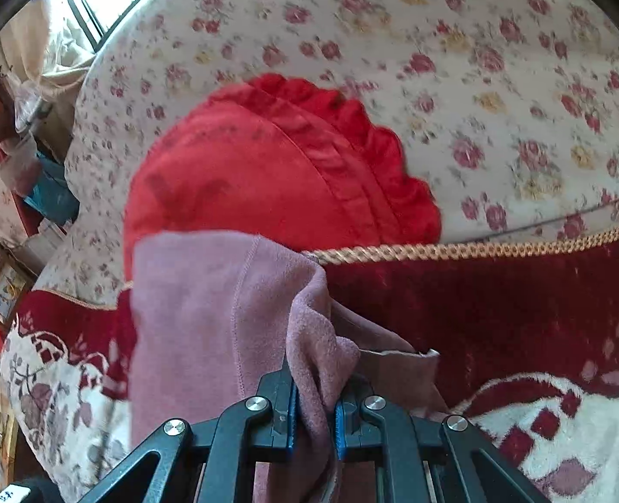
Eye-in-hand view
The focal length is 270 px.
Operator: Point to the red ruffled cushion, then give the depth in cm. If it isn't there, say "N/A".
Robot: (262, 163), 18.4cm
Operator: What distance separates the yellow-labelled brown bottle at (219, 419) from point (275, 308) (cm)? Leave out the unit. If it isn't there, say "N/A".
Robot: N/A
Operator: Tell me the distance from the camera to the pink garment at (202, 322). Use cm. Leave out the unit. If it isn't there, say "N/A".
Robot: 14.1
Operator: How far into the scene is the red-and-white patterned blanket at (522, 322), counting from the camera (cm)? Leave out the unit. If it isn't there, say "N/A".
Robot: 14.7
